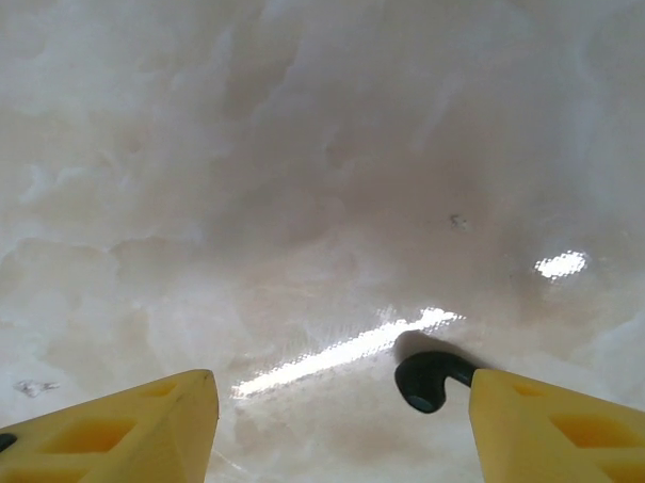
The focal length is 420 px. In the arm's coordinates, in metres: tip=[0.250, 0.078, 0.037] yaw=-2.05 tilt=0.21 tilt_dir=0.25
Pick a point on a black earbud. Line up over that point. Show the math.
Black earbud: pixel (426, 380)
Where the gripper would land: (358, 323)
Gap right in the image ≈ 0.020 m
Gap up in the image ≈ -0.014 m
Image right, in the arm's axes = (cos(yaw), sin(yaw)) = (cos(-2.05), sin(-2.05)) = (-0.461, -0.887)
Image up, in the arm's axes = (-sin(yaw), cos(yaw)) = (0.887, -0.461)
Move = gap right * image right + gap up * image up = 0.020 * (-0.461, -0.887) + (-0.014) * (0.887, -0.461) = (-0.022, -0.011) m
New position = tip + move = (0.250, 0.078) + (-0.022, -0.011) = (0.228, 0.067) m
Distance to move = sqrt((-0.022)^2 + (-0.011)^2) = 0.025 m
Lined up to begin with (within 0.02 m)? 0.025 >= 0.02, so no
